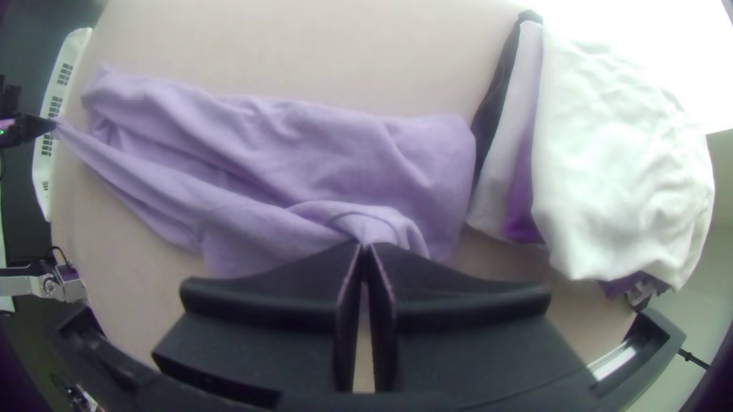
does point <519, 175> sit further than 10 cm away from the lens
Yes.
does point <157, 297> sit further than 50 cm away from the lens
No.
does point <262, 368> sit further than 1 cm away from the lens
Yes.
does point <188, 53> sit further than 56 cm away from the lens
No.
